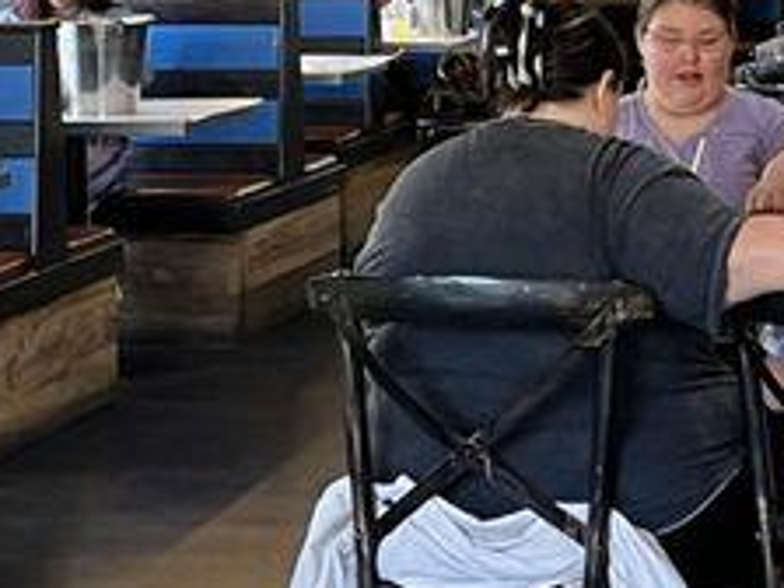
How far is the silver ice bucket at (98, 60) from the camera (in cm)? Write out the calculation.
Edges: (104, 14), (104, 118)
Physical size: about 27.2 cm
Size in pixels = 118 - 14 = 104 px
Focal length: about 2730 px
Distance = focal length * physical size / size in pixels = 2730 * 27.2 / 104 = 714.0 cm
